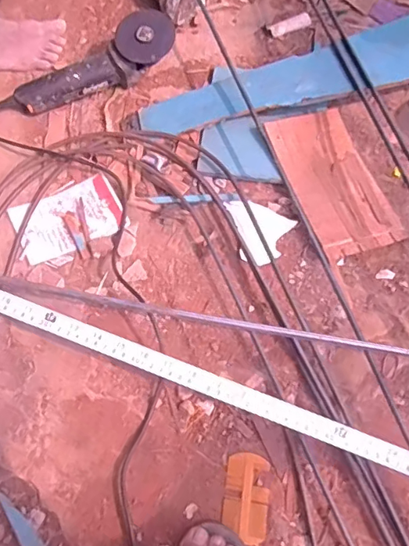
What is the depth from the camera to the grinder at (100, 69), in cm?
89.1
